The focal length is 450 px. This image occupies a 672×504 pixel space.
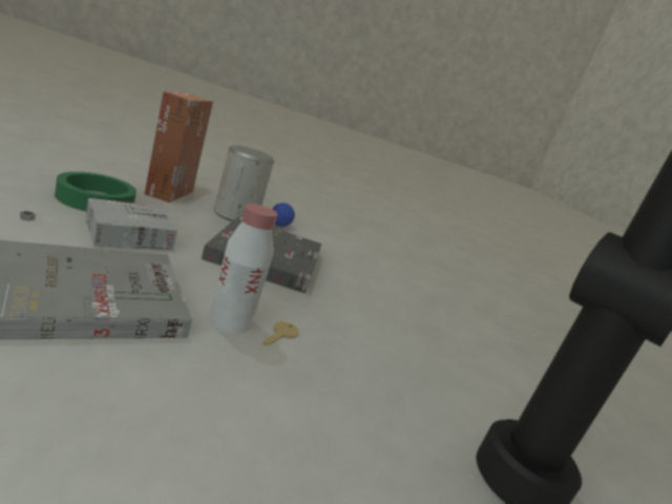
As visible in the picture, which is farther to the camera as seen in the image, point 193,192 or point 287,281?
point 193,192

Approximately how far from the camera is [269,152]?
140.6 centimetres

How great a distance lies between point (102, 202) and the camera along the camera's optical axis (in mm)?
548

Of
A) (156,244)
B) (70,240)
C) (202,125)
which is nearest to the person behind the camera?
(70,240)

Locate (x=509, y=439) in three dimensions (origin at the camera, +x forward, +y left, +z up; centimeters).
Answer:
(35.4, -13.7, -14.8)

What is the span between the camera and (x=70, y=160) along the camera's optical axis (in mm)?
740

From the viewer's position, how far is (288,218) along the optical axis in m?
0.751

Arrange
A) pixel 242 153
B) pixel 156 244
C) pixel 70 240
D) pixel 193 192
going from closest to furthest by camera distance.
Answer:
pixel 70 240
pixel 156 244
pixel 242 153
pixel 193 192

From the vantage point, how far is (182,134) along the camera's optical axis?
2.189 feet

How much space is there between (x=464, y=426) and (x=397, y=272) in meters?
0.359

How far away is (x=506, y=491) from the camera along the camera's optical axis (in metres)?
0.334

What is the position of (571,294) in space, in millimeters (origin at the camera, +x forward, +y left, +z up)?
(315, -165, -30)

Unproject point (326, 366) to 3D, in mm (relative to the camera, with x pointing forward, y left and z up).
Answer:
(428, 9, -109)

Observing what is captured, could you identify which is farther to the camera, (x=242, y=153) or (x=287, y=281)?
(x=242, y=153)

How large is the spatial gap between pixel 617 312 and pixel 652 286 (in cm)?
2.7

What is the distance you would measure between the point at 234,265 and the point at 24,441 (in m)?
0.196

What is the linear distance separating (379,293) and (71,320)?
0.395 metres

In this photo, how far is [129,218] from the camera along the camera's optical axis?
0.528 metres

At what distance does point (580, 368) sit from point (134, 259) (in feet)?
1.346

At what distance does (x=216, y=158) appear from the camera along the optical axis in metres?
1.101

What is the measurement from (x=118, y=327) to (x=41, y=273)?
0.293ft

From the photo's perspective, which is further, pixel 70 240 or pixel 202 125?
pixel 202 125

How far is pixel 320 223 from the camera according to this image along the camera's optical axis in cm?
87.0
